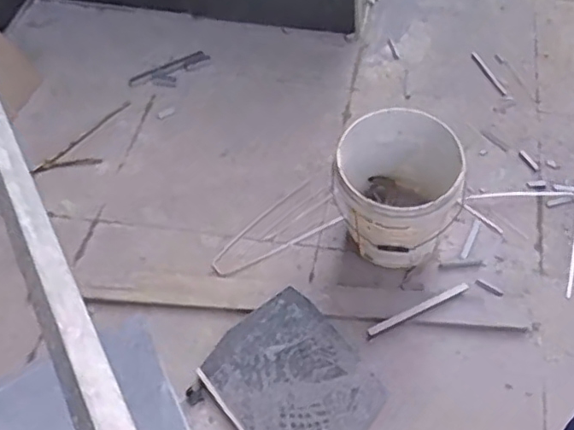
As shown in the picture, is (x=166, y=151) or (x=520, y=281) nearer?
(x=520, y=281)

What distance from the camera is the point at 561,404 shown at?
4.717ft

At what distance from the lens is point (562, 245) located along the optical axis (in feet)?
5.605

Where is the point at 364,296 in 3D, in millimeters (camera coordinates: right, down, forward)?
(206, 215, 1650)

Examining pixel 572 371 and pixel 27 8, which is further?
pixel 27 8

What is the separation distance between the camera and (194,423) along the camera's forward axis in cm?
152.2

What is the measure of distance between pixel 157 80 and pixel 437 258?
1.151 metres

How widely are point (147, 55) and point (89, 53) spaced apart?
190 millimetres

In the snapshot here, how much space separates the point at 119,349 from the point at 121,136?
3.321 ft

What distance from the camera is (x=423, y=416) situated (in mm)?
1463

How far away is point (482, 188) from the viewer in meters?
1.834

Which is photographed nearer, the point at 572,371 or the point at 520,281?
the point at 572,371

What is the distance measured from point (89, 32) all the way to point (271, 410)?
153.2cm

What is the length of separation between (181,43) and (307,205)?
866 millimetres

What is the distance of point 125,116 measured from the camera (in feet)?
7.097

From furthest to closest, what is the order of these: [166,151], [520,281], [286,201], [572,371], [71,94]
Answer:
[71,94]
[166,151]
[286,201]
[520,281]
[572,371]

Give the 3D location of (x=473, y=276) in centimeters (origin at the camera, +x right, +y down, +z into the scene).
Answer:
(51.0, 16.9, 166.5)

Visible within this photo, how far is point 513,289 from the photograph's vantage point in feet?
5.361

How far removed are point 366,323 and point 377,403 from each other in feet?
0.677

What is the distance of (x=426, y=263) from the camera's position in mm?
1685

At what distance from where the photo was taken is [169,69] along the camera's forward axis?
2277 mm

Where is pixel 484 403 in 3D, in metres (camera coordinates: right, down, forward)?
(0.478, 0.461, 1.467)

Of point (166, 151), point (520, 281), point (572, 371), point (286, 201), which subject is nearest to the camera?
point (572, 371)
